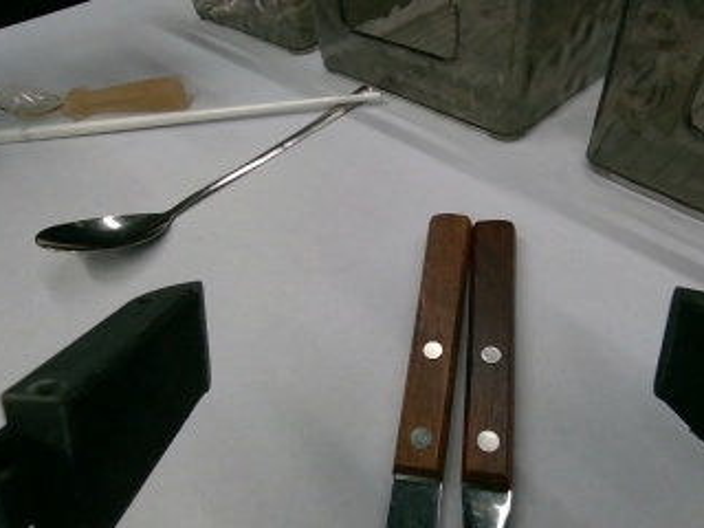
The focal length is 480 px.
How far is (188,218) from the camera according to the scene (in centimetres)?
22.4

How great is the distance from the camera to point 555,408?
0.135 metres

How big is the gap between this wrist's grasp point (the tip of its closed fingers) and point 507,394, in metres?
0.044

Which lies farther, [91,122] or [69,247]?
[91,122]

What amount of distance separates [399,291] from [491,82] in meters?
0.108

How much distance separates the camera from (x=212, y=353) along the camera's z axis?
0.170 m

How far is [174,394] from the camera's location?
8.4cm

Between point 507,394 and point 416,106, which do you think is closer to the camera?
point 507,394

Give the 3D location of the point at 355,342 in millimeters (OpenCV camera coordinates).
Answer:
(1, 26, 163)

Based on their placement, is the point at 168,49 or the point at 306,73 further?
the point at 168,49

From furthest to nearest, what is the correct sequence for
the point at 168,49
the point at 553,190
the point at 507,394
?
the point at 168,49
the point at 553,190
the point at 507,394

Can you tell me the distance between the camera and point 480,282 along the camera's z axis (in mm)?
157

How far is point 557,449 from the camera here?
0.127 m

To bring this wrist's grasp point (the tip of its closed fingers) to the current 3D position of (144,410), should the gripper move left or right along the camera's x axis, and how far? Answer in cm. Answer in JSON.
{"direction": "left", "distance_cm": 4.8}

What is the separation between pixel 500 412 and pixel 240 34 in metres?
0.349

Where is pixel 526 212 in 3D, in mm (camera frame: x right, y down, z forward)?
(71, -21, 190)

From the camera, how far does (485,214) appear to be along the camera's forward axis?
0.636 ft

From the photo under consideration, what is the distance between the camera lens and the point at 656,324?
5.77 inches

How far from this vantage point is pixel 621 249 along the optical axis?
0.169 m

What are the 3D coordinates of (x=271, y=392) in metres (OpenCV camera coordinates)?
(-0.025, 0.041, 0.155)

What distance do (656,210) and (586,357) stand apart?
0.078m

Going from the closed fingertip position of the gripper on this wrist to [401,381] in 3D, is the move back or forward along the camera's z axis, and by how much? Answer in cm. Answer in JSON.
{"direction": "forward", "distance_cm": 3.8}

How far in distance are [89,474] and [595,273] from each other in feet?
0.518

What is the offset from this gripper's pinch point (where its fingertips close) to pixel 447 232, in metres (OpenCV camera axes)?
(0.019, -0.018, 0.060)

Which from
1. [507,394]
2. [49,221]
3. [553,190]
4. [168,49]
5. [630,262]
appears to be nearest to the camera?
[507,394]

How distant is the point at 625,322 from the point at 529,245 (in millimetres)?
45

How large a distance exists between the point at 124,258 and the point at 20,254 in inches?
2.15
